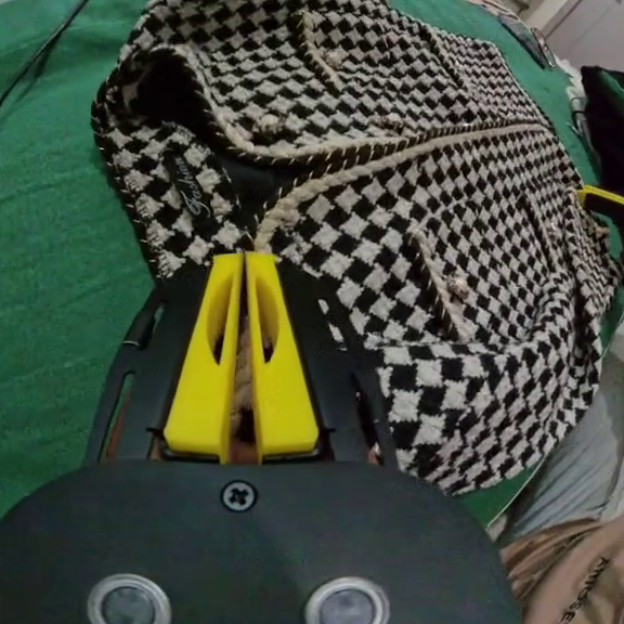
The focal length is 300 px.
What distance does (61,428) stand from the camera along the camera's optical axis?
13.4 cm

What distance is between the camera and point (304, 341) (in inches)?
3.52

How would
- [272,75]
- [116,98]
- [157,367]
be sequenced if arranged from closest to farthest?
[157,367] → [116,98] → [272,75]

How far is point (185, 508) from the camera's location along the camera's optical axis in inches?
1.83

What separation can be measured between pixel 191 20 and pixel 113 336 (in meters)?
0.249

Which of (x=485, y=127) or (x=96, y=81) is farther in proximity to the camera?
(x=485, y=127)

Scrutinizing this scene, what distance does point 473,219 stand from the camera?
24.3cm

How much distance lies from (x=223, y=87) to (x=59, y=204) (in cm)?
14.6

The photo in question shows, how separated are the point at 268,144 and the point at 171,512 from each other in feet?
0.666

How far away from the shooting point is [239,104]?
179 mm

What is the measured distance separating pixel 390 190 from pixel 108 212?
0.634ft

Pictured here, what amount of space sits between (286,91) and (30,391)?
275mm

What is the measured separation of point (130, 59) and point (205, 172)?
0.092 meters

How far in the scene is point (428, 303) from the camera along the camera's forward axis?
0.680 feet

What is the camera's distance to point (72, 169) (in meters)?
0.145

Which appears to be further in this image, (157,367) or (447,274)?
(447,274)

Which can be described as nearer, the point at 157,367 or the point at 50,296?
the point at 157,367

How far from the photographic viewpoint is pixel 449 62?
0.280m

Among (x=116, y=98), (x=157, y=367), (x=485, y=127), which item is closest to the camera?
(x=157, y=367)

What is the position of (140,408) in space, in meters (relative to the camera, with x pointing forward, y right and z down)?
(0.065, -0.040, 0.025)

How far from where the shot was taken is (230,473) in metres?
0.053

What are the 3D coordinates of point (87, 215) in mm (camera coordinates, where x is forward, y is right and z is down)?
(148, -139, -57)

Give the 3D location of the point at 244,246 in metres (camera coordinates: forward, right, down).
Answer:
(0.172, -0.039, -0.038)
